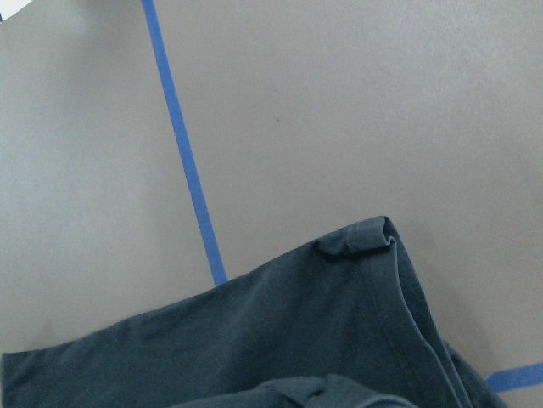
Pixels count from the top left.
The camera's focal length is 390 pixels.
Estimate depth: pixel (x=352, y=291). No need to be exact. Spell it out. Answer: twenty-three centimetres
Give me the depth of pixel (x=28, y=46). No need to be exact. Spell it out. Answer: thirty-seven centimetres
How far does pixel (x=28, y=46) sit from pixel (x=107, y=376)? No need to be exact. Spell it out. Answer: thirty-one centimetres
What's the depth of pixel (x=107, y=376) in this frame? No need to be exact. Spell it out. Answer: twenty-eight centimetres
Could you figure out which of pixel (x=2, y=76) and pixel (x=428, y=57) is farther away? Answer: pixel (x=2, y=76)
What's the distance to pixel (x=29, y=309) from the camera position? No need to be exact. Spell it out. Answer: thirty-three centimetres
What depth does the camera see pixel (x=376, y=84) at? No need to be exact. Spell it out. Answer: twenty-five centimetres
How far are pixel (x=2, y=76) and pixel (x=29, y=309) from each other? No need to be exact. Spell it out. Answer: twenty-two centimetres
